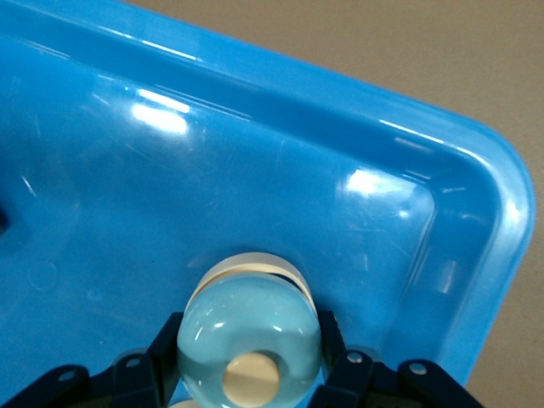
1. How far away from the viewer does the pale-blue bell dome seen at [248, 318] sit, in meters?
0.115
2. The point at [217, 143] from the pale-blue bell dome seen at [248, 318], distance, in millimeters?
82
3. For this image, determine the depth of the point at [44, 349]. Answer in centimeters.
17.4
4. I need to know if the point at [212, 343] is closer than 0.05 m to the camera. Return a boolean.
false
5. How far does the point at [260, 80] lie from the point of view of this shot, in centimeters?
11.9
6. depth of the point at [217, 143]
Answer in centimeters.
15.5
